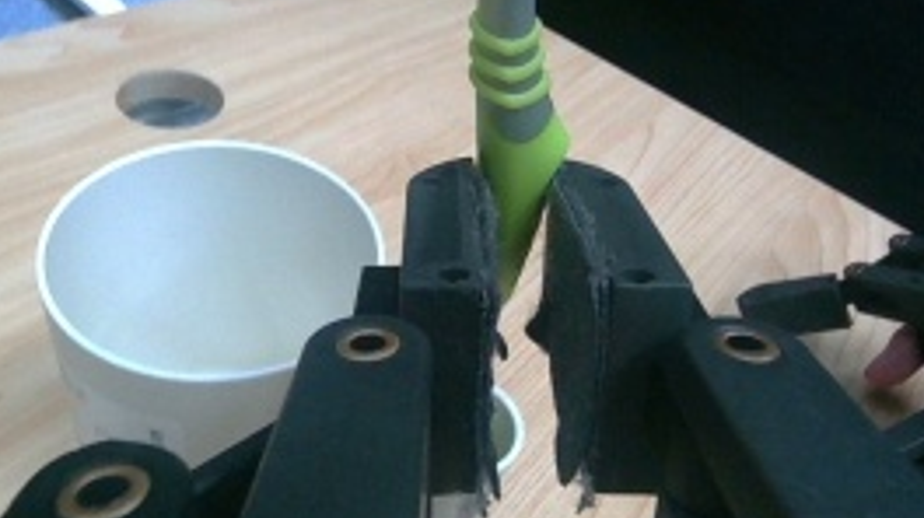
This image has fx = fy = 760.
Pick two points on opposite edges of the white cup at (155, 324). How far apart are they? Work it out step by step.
Physical size ≈ 8.3 cm
Endpoints: (77, 436), (280, 150)
Size in the image = √((280 - 77)² + (436 - 150)²) = 351 px
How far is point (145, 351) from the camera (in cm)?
21.0
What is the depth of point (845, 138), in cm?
113.4
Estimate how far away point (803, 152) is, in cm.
118.1
